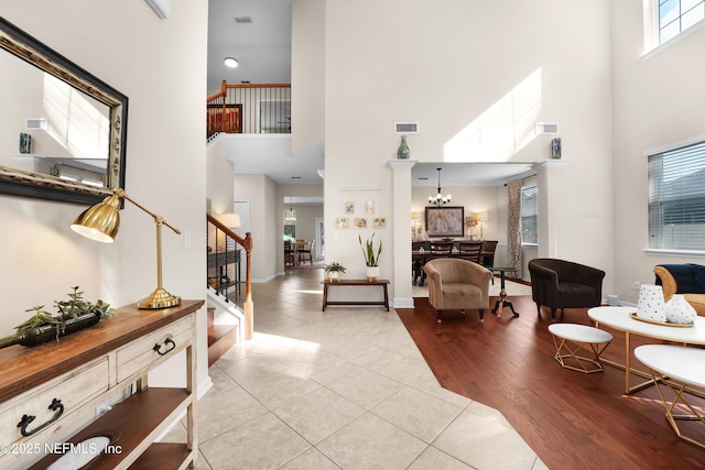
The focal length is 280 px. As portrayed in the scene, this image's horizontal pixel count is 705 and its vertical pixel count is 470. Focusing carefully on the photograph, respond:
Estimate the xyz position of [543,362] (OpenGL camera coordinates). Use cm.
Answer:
(178, -119, -262)

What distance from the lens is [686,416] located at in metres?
1.77

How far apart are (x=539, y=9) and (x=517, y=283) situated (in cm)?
551

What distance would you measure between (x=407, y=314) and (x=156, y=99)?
12.7ft

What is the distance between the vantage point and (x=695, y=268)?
3.20 m

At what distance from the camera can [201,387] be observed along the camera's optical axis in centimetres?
207

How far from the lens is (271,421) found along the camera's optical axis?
5.90ft

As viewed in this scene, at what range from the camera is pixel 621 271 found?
4.66 meters

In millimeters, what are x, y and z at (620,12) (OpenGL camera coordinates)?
(4447, 3689, -4660)

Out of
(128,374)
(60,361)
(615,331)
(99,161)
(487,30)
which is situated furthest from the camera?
(487,30)

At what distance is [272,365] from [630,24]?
7.20 metres

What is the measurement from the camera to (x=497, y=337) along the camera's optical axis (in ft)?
10.8

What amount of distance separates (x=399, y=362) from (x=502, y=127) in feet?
14.1

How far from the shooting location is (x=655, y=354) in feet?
5.65

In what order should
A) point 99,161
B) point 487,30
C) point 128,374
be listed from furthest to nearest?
point 487,30, point 99,161, point 128,374

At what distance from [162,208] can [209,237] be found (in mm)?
4124

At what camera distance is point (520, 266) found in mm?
7516

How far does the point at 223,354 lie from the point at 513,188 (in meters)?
7.91

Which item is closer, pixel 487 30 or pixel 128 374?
pixel 128 374

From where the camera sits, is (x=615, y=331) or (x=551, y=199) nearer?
(x=615, y=331)

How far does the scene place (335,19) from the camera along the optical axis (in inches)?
187

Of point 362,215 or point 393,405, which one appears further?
point 362,215

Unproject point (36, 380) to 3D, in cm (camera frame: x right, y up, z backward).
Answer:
(-77, -36, -69)
